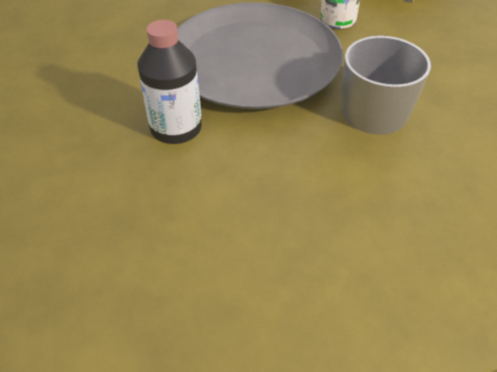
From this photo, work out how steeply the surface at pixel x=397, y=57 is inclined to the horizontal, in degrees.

86

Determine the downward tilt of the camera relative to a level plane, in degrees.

50

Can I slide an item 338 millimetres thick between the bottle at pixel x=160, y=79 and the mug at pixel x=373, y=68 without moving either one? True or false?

False.

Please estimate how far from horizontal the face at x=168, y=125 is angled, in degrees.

90

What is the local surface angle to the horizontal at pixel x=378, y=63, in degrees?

85

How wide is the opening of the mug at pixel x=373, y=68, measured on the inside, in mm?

88

